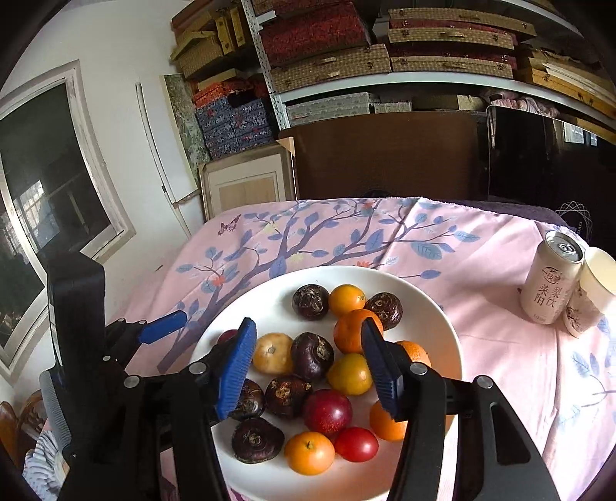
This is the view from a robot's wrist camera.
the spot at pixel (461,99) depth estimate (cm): 65.3
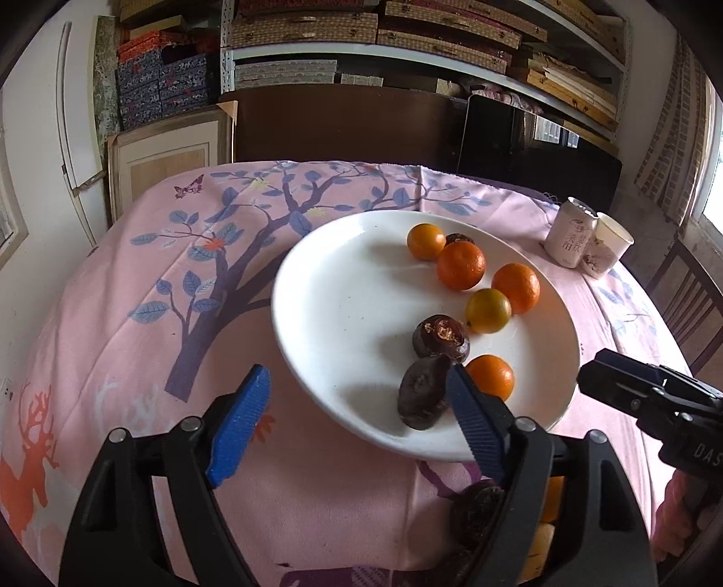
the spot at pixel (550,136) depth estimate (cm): 80.7
